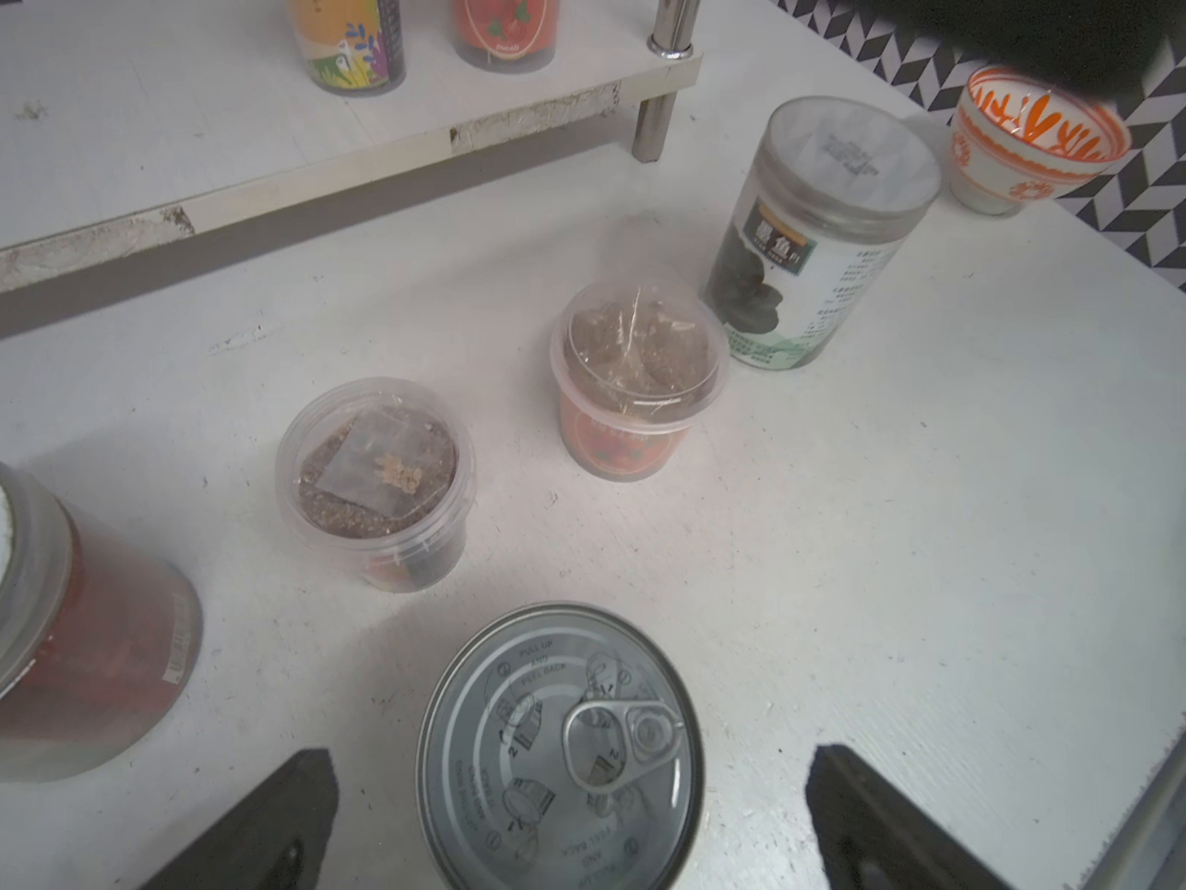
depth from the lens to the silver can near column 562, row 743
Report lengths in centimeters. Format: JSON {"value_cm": 13.2}
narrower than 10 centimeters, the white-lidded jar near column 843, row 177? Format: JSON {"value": true}
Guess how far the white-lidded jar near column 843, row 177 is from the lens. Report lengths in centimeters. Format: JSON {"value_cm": 22.5}
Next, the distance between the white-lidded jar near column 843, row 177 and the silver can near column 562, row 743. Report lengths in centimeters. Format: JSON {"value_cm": 25.0}
